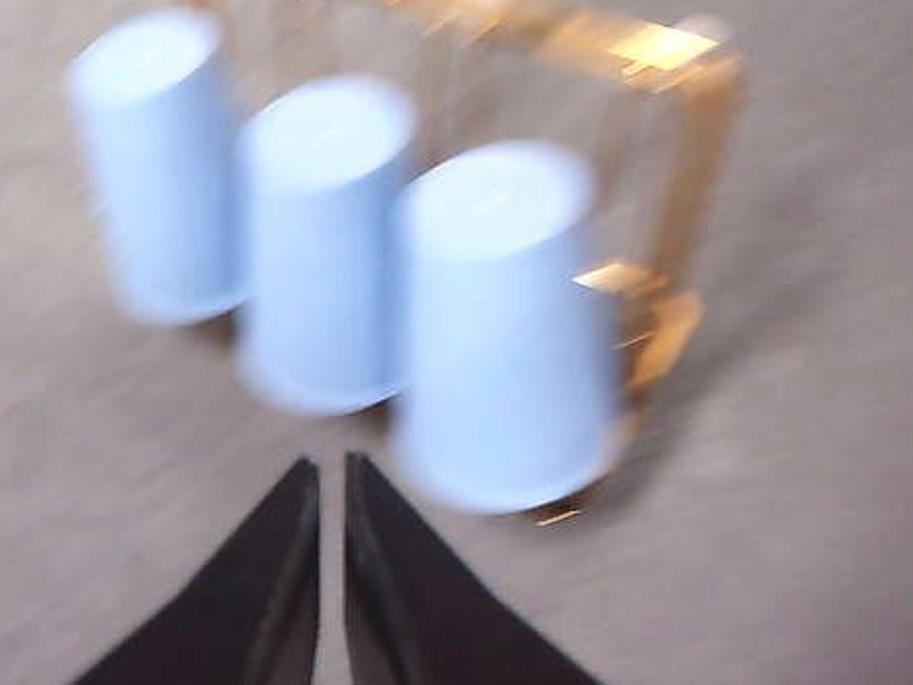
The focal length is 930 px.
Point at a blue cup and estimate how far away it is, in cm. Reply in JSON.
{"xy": [326, 154], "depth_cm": 31.8}
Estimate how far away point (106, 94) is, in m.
0.351
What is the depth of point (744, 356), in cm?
41.2
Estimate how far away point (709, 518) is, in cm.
36.6
